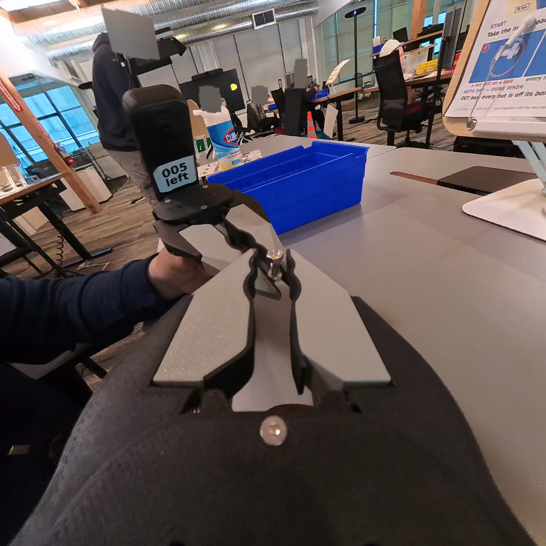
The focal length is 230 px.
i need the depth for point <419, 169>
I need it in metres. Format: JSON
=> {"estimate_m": 0.537}
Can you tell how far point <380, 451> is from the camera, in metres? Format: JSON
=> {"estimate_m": 0.047}
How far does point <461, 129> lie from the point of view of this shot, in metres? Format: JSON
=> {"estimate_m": 0.312}
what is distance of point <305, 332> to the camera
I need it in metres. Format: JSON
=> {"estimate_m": 0.078}
